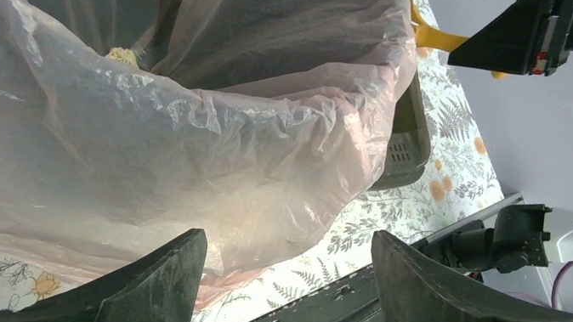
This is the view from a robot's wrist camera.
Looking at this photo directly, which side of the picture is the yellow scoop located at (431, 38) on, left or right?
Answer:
Right
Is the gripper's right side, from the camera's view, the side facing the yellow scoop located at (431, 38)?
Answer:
Yes
